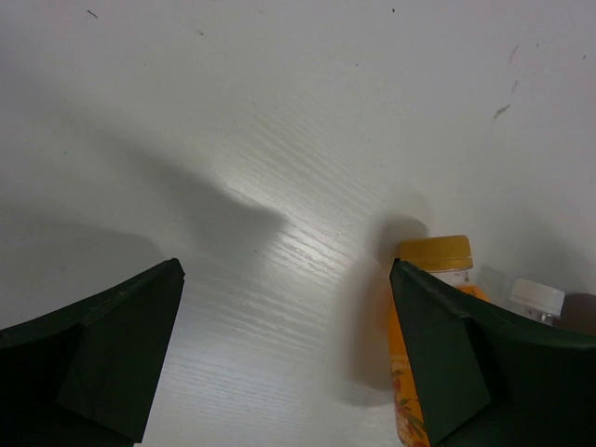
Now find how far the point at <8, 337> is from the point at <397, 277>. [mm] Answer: 120 mm
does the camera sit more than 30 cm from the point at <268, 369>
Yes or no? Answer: no
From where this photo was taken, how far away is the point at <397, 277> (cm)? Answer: 14.4 cm
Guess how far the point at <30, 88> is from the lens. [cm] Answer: 13.9 cm
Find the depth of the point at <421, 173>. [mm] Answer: 229 mm
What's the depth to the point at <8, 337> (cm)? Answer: 7.4 cm
